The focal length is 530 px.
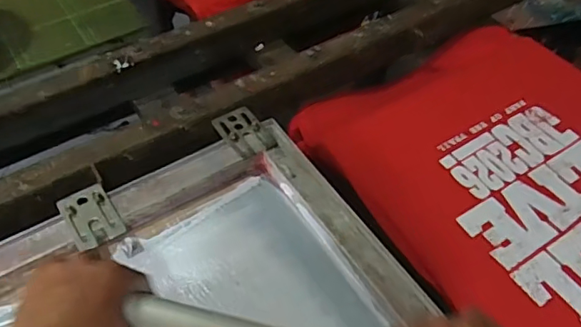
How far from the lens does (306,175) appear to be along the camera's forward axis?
62.4 centimetres

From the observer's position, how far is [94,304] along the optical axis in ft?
1.22

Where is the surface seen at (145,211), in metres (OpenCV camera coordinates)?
(-0.163, 0.054, 0.599)

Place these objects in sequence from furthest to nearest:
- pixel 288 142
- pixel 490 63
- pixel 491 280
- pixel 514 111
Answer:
pixel 490 63
pixel 514 111
pixel 288 142
pixel 491 280

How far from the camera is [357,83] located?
79.6 centimetres

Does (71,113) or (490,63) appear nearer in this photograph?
(71,113)

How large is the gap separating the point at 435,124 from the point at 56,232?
48.8 cm

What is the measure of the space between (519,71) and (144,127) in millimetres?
535

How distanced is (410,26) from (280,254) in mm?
392

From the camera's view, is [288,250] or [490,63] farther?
[490,63]

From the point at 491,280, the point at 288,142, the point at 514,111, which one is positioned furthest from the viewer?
the point at 514,111

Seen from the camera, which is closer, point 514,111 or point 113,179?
point 113,179

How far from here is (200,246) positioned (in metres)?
0.58

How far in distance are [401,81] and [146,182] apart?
40.7 cm

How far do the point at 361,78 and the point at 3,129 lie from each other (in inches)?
19.17

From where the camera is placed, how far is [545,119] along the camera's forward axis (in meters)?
0.72

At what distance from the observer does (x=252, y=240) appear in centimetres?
59.5

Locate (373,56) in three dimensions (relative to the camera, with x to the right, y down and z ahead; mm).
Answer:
(119, -154, 768)

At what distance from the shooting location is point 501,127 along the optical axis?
710 mm

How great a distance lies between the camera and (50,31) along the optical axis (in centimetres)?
82.4

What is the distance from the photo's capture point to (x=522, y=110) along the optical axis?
728mm

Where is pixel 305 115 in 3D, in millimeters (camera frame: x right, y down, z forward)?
(20, -67, 741)

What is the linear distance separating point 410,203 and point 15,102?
1.644ft
